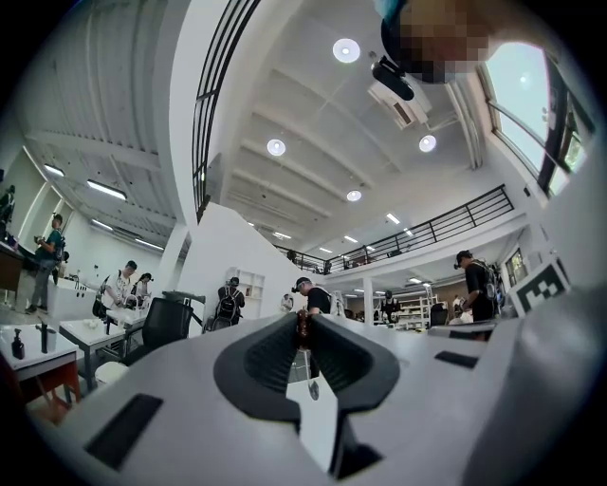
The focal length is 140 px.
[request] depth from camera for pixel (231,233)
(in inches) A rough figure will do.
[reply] 160 in or so.
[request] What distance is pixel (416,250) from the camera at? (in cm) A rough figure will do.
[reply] Somewhere near 387 cm.
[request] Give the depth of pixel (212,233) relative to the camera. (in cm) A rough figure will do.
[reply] Close to 377 cm.
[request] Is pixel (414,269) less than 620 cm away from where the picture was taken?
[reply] yes
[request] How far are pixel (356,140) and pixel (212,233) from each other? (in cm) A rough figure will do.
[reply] Best guess: 578 cm.
